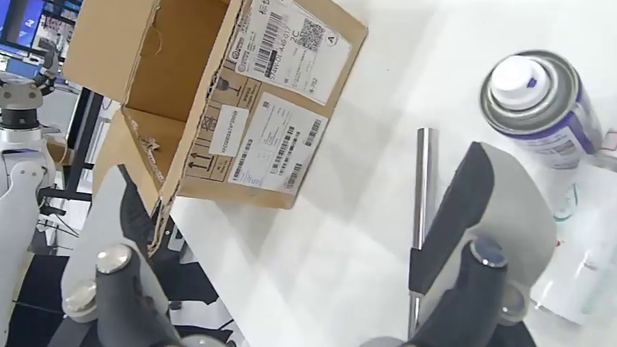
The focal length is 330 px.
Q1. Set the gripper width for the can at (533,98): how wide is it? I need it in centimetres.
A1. 4.4 centimetres

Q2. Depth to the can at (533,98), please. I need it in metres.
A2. 0.145 metres

